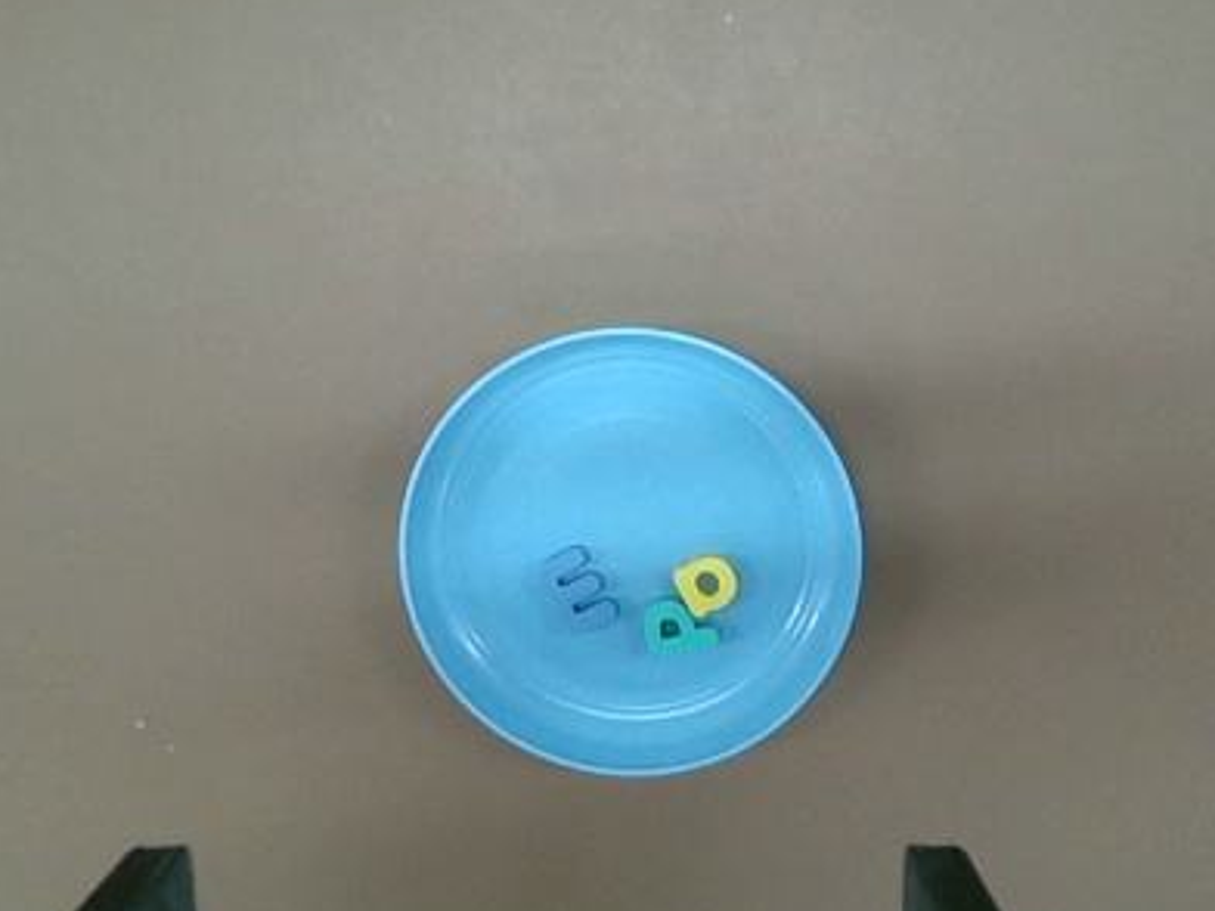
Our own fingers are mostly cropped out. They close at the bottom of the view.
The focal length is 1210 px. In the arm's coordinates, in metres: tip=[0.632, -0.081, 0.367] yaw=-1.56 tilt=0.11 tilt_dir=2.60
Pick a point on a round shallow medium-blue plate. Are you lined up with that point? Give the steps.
Round shallow medium-blue plate: at (472, 475)
Spot straight below the gripper: (653, 413)
Gap right in the image ≈ -0.079 m
Gap up in the image ≈ -0.025 m
Image right, in the arm's axes = (cos(yaw), sin(yaw)) = (cos(-1.56), sin(-1.56)) = (0.011, -1.000)
Image up, in the arm's axes = (-sin(yaw), cos(yaw)) = (1.000, 0.011)
Move = gap right × image right + gap up × image up = -0.079 × (0.011, -1.000) + (-0.025) × (1.000, 0.011) = (-0.026, 0.079) m
Target = tip + move = (0.632, -0.081) + (-0.026, 0.079) = (0.606, -0.002) m
Distance to move = √((-0.026)² + 0.079²) = 0.083 m
Lined up (within 0.02 m)? 0.083 ≥ 0.02, so no
